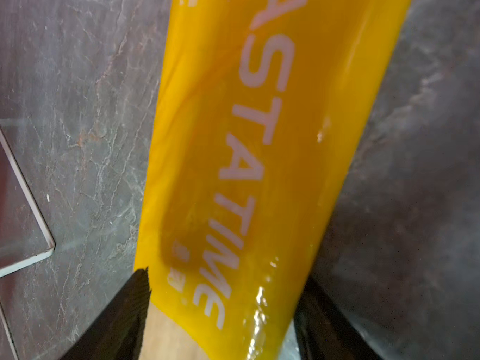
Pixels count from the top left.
For the TCP to reach the yellow pack, what translation is needed in the TCP frame? (in mm)
22 to the right, 89 up and 18 forward
